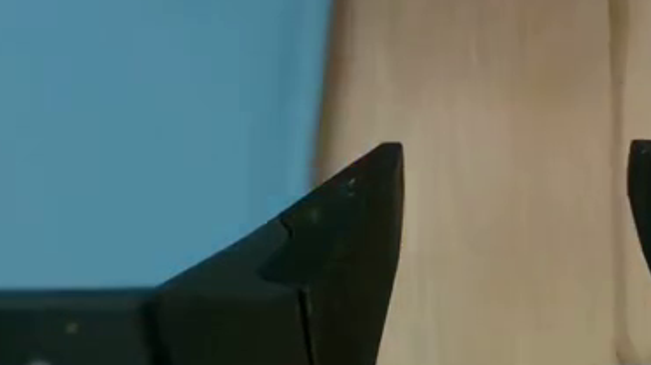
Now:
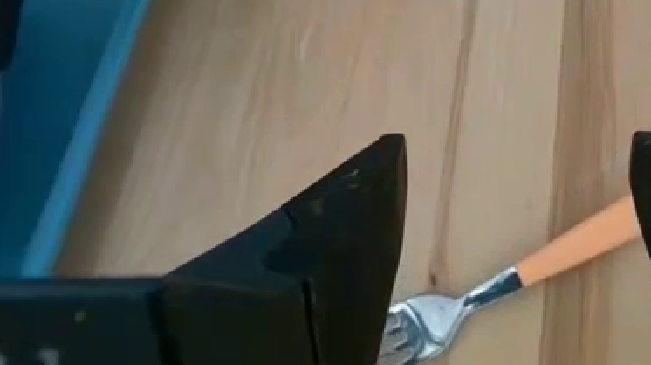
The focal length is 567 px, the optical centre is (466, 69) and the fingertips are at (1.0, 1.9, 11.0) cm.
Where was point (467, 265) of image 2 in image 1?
[648, 341]
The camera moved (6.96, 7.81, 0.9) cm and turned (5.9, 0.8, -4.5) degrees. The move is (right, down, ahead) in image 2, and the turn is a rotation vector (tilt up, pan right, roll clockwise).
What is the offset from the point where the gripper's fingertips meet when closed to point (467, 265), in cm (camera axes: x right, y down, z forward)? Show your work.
Same point in image 1: (648, 341)
Lens distortion: small
Corrected for the turn = (648, 341) rotated by (-5.9, -0.8, 4.5) degrees = (624, 430)
Parallax in y = 430 - 265 = 165 px
Pixels from centre = 430 - 69 = 361 px
Depth = (focal length * move down - pixels from centre * move ahead) / parallax = (567 * 7.81 - 361 * 0.9) / 165 = (4428.27 - 324.9) / 165 = 4103.37 / 165 = 24.9 cm
Right of the camera = (x - centre x) * depth / focal length = (467 - 466) * 24.9 / 567 = 0.0 cm
Down from the camera = (y - centre y) * depth / focal length = (265 - 69) * 24.9 / 567 = 8.6 cm
From the fingertips = (right, down, depth) - fingertips = (0.0, 8.6, 24.9) - (1.0, 1.9, 11.0) = (-1.0, 6.7, 13.9) cm
Would the fingertips close on that exact spot? no
